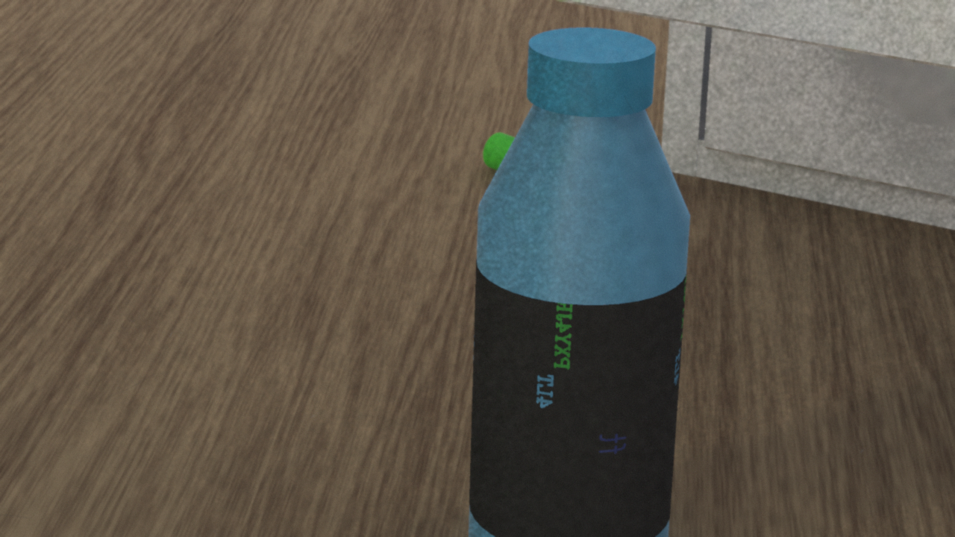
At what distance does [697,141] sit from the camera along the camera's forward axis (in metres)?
0.84

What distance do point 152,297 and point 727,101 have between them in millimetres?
233

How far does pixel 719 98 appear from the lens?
0.81 meters

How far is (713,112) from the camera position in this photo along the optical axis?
0.82m

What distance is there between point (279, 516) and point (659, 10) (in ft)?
0.56

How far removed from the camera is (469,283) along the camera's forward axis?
0.74 meters

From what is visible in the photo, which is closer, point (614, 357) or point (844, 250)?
point (614, 357)

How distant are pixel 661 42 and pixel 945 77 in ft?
0.87

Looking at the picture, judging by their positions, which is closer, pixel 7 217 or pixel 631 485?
pixel 631 485

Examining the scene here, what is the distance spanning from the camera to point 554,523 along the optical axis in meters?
0.53

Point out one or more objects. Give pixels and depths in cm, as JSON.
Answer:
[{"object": "bottle", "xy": [579, 303], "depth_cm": 51.1}]

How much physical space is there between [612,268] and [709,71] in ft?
1.04

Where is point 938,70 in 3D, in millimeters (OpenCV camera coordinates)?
(163, -70, 767)

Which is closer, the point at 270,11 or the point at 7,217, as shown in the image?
the point at 7,217

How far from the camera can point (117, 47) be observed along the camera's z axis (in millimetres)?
984

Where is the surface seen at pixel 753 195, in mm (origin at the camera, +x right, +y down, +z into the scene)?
(105, -28, 825)

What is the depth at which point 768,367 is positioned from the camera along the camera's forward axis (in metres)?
0.68

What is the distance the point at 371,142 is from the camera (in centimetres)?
87.0
